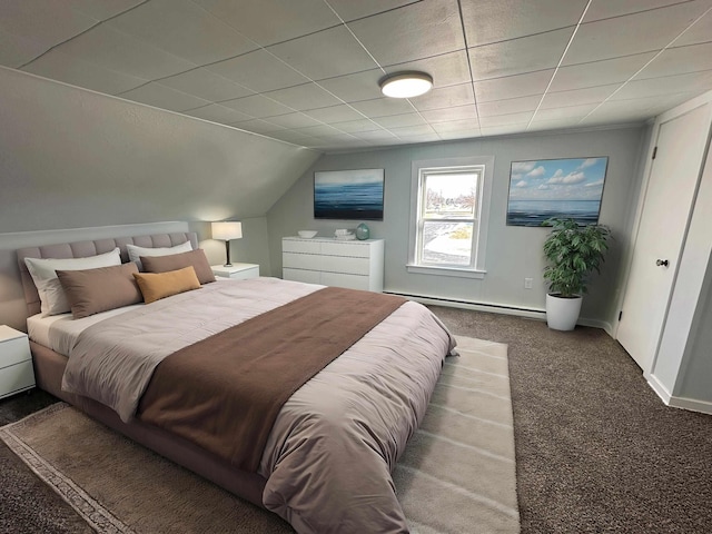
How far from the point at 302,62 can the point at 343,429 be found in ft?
6.09

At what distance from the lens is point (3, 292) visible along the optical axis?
8.03ft

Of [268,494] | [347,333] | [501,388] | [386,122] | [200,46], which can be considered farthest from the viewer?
[386,122]

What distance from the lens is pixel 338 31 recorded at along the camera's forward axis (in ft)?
4.80

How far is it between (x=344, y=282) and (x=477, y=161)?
229 centimetres

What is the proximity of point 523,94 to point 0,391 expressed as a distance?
4.15 metres

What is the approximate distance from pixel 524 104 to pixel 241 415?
2.88 m

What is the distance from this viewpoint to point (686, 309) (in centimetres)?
218

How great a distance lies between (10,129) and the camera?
2.01 meters

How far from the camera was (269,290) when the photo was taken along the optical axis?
2959mm

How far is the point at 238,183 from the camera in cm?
406

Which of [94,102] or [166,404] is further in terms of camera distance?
[94,102]

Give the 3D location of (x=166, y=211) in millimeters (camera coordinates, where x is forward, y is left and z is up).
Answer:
(3580, 2121, 616)

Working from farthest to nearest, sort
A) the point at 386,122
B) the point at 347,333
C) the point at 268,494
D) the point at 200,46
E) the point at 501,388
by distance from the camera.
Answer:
the point at 386,122 → the point at 501,388 → the point at 347,333 → the point at 200,46 → the point at 268,494

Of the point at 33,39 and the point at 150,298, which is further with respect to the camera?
the point at 150,298

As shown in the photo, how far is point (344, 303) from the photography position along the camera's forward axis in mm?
2627

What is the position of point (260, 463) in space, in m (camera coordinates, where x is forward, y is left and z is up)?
(1.35, 0.40, -0.83)

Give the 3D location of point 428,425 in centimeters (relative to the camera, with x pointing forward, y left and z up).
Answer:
(202, -46, -100)

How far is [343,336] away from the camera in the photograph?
1.99m

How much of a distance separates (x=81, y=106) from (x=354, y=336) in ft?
7.80

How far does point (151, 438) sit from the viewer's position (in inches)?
68.5

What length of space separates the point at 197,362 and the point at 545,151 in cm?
391

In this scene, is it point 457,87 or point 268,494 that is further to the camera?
point 457,87
